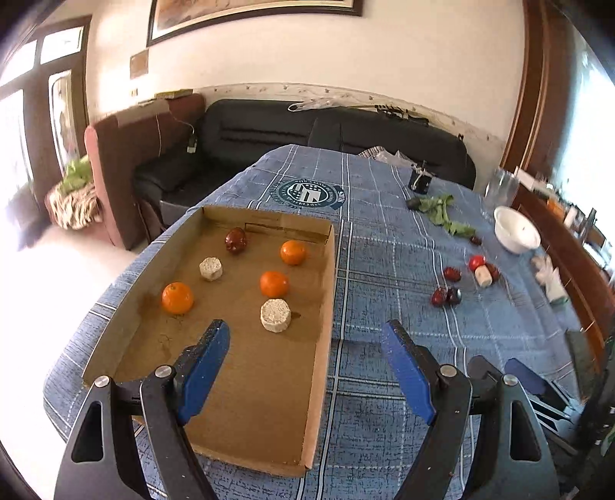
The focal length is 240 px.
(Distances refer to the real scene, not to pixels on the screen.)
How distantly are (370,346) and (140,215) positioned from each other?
1610 mm

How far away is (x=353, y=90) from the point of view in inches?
49.63

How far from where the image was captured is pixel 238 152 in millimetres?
1376

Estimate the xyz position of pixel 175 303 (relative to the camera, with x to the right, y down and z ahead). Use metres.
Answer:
(-0.135, 0.046, 0.215)

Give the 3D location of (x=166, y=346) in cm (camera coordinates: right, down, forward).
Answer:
(-14.1, 8.9, 19.7)

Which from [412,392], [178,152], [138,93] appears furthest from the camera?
[138,93]

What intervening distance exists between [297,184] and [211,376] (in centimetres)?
46.4

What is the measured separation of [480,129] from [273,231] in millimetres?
1718

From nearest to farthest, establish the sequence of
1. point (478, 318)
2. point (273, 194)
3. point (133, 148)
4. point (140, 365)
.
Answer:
point (140, 365) < point (478, 318) < point (273, 194) < point (133, 148)

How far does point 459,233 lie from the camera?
1.376 ft

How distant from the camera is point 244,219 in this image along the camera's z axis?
0.343 meters

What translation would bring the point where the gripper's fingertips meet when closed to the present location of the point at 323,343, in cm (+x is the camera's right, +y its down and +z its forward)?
(1.6, 4.2, 7.5)

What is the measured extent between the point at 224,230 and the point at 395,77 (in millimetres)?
1546

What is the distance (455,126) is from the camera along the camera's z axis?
3.891 ft

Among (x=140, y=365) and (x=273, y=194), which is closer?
(x=140, y=365)

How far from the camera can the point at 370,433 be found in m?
0.162

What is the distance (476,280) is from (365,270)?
20.9 centimetres

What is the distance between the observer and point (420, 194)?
0.553 meters

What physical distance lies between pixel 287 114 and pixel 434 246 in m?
1.290

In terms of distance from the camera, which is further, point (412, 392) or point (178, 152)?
point (178, 152)

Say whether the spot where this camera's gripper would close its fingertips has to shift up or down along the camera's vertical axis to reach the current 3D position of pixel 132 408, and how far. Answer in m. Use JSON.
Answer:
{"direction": "down", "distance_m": 0.021}

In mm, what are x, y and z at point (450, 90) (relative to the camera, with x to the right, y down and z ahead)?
(961, -1113, 1053)

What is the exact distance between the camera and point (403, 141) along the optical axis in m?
1.190

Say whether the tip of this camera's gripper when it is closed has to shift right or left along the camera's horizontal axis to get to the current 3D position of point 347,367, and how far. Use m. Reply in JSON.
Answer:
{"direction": "right", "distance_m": 0.041}

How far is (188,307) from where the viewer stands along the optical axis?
224mm

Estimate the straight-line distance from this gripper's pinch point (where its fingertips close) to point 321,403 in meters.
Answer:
0.075
